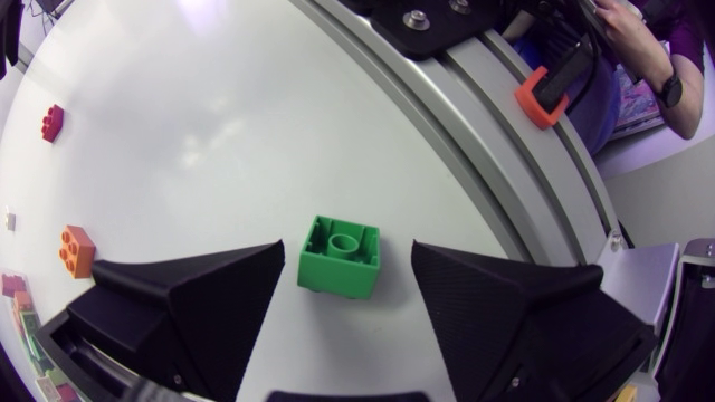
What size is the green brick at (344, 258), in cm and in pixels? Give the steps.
True size ≈ 3.2 cm
Endpoints: (302, 250), (379, 266)
Apparent size = sqrt((379 - 302)^2 + (266 - 250)^2) = 79 px
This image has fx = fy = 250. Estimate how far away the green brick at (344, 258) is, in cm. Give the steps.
Distance from the camera = focal length * true size / apparent size = 250 * 3.2 / 79 = 10.1 cm
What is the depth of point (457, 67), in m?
0.11
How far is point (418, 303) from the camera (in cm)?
12.3
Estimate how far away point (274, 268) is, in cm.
9.3
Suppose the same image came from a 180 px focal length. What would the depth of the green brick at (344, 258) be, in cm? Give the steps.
Distance from the camera = focal length * true size / apparent size = 180 * 3.2 / 79 = 7.3 cm
